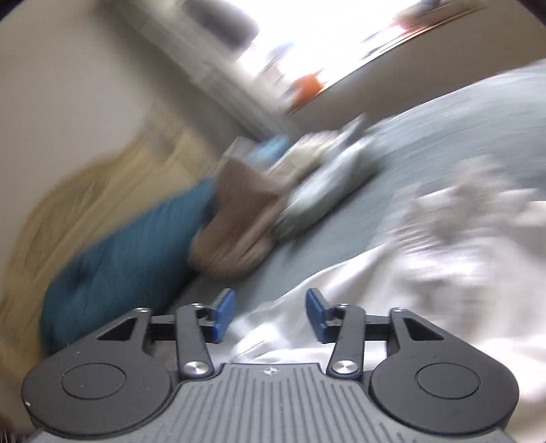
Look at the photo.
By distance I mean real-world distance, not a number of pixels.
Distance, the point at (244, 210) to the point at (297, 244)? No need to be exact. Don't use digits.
Twenty-one centimetres

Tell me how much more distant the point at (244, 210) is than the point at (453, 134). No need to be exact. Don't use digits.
Thirty centimetres

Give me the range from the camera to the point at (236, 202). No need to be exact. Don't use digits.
Sixty-five centimetres

